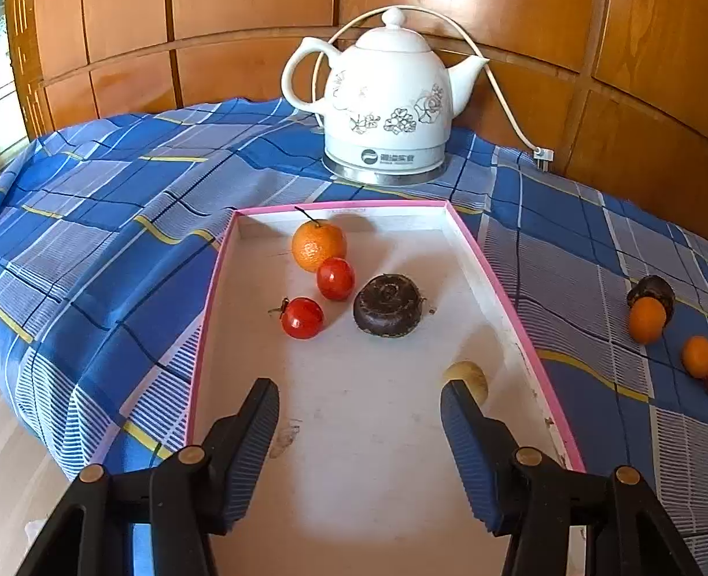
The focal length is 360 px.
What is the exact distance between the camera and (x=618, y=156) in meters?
0.410

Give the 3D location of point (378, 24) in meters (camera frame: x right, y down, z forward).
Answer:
(0.035, -0.401, 0.432)

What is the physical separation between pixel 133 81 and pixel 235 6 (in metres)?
0.365

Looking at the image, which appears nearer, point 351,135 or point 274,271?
point 274,271

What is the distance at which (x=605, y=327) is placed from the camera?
0.242 m

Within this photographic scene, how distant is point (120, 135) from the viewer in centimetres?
52.8

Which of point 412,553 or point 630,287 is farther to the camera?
point 630,287

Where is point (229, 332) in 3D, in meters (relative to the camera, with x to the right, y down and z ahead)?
(-0.080, 0.029, 0.220)

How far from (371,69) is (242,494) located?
14.29 inches

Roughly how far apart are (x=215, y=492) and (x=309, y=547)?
103 mm

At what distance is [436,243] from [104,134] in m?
0.674

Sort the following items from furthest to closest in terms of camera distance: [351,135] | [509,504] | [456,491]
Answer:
[351,135] → [456,491] → [509,504]

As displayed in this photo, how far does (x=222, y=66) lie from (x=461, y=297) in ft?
2.067

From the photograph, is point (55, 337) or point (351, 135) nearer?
point (55, 337)

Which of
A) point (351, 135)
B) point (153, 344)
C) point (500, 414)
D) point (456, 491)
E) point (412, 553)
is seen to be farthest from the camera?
point (351, 135)

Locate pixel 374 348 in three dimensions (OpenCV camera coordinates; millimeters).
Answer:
(13, 38, 220)

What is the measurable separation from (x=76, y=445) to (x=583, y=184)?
26.57 inches

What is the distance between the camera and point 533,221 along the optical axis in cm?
33.9

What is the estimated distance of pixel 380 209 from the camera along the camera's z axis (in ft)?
0.977

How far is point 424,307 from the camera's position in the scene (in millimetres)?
246

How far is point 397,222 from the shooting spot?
0.997ft

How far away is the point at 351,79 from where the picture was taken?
0.322m

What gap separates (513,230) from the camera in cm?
32.3
